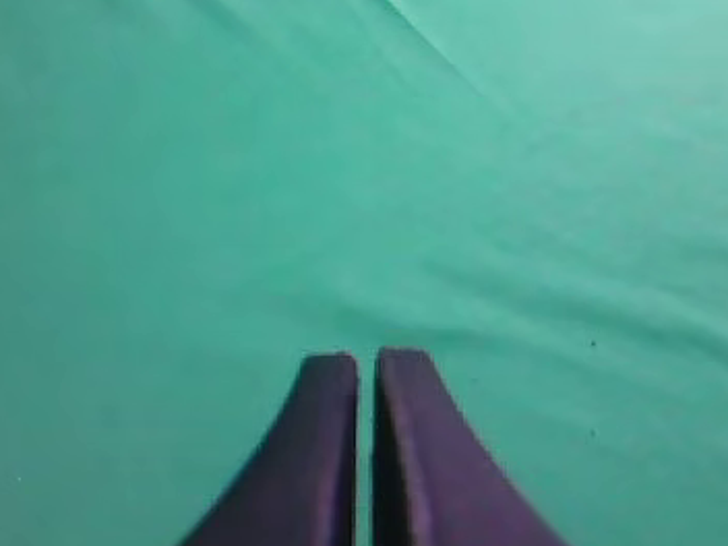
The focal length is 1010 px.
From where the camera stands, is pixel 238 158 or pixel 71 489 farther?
pixel 238 158

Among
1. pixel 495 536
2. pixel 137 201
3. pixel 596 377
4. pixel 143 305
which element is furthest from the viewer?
pixel 137 201

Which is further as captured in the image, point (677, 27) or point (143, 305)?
point (677, 27)

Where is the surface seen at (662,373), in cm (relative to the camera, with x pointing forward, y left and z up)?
(42.0, -12.0, -4.0)

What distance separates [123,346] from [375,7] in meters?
0.26

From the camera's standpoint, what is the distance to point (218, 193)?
1.610 feet

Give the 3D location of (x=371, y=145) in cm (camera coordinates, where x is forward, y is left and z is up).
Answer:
(50.8, -0.4, 6.4)

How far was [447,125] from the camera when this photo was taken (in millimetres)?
516

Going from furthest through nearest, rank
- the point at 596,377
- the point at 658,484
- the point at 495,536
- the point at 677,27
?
the point at 677,27 > the point at 596,377 > the point at 658,484 > the point at 495,536

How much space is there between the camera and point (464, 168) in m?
0.50

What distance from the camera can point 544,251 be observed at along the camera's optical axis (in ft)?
1.52

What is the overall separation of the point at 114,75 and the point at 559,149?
242 mm

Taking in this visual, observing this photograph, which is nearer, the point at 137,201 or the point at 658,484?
the point at 658,484

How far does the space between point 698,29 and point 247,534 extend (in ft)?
1.76

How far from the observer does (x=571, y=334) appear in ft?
1.42

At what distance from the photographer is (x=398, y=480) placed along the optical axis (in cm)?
9.2

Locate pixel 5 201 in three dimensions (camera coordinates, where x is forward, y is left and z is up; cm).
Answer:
(49.1, 17.4, 3.5)

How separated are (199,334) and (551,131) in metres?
0.20

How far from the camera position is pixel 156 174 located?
0.50m

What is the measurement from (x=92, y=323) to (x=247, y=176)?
0.346 feet

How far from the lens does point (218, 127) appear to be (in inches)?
20.46

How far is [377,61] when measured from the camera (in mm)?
550

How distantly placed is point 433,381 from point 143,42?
0.50 m
